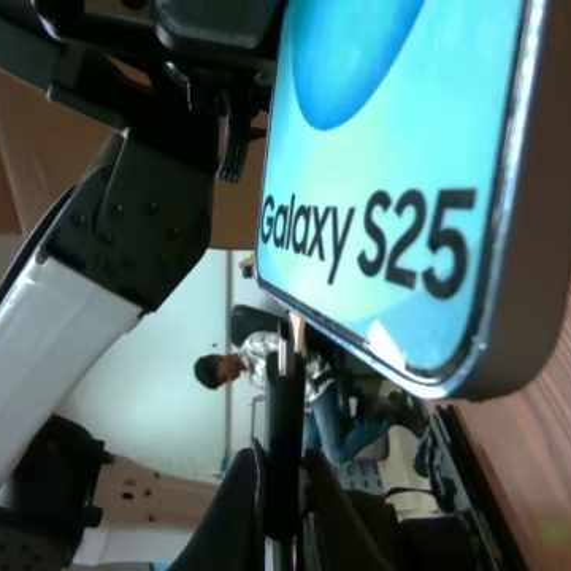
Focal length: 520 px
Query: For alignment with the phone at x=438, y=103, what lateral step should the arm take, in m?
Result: right 0.013 metres
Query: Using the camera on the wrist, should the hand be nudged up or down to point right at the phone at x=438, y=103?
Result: up
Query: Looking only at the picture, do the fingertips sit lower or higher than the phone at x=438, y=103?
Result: lower
